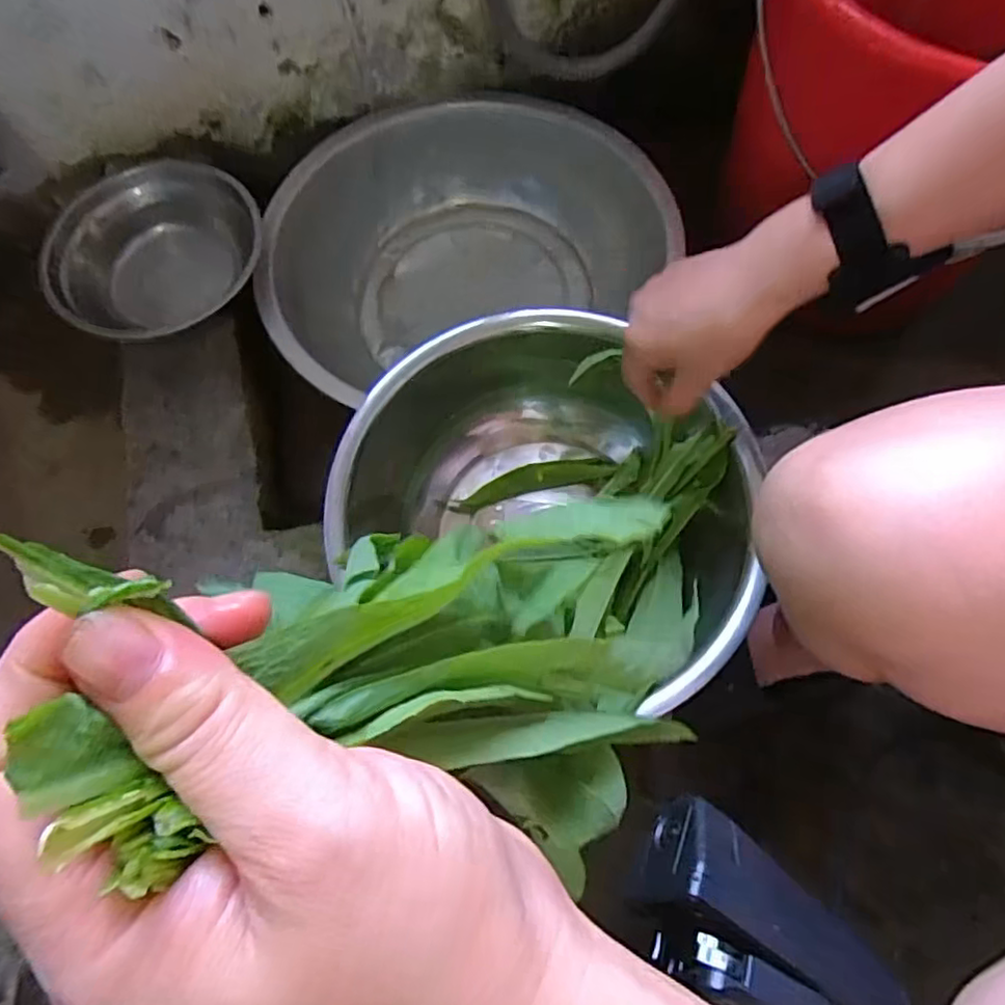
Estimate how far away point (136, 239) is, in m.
0.607
